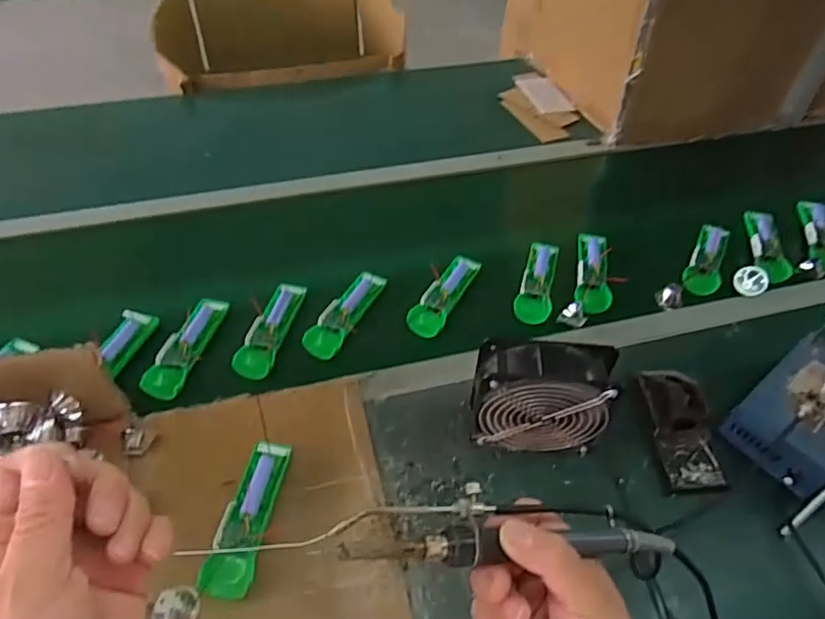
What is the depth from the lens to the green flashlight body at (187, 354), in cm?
79.0
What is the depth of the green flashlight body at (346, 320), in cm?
83.5
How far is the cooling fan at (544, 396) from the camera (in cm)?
68.3
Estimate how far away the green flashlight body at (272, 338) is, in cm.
81.2
